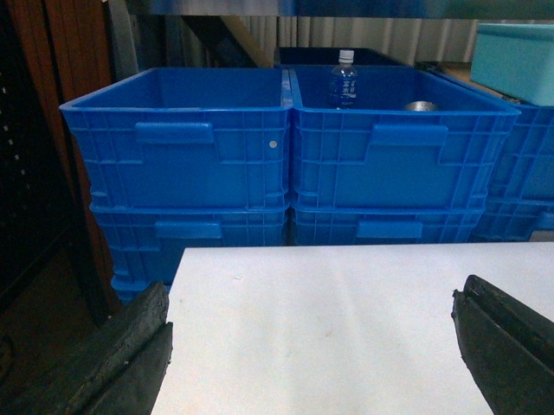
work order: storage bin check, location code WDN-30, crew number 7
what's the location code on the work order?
the location code is WDN-30.
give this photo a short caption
blue crates behind a white tabletop
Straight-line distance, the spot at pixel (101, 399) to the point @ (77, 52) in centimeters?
Roughly 91.9cm.
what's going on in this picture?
two black gripper fingers reach over an empty white surface, with stacked blue plastic crates behind it and a clear bottle poking out of one of them.
